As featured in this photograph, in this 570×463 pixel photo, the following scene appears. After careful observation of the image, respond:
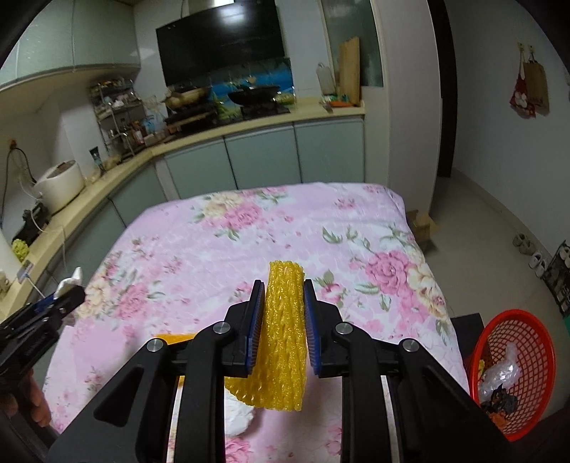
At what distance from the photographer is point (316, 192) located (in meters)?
0.471

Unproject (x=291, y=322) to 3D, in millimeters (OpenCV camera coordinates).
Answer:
(4, 43, 100)

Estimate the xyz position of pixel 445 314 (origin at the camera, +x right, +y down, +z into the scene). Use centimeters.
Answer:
(20.5, 10.2, 20.8)

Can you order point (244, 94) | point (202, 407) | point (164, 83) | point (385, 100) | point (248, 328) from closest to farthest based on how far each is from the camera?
point (202, 407), point (248, 328), point (385, 100), point (244, 94), point (164, 83)

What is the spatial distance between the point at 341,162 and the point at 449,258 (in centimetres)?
89.3

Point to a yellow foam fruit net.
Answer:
[283, 338]

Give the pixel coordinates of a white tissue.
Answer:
(237, 415)

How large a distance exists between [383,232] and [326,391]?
26.4 centimetres

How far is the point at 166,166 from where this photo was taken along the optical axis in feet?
3.545

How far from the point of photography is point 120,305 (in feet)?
0.965

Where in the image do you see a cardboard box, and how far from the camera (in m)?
[422,223], 0.997 m

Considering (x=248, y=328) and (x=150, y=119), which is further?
(x=150, y=119)

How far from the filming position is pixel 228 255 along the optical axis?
1.181ft

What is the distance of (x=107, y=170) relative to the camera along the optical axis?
94.5cm

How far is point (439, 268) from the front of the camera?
1022 mm

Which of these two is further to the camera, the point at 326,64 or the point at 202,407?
the point at 326,64

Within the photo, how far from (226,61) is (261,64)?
25.5cm

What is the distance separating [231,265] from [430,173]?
1091 millimetres

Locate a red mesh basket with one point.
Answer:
(513,370)

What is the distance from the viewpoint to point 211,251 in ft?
1.227

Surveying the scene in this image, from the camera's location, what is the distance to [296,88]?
4.408 ft
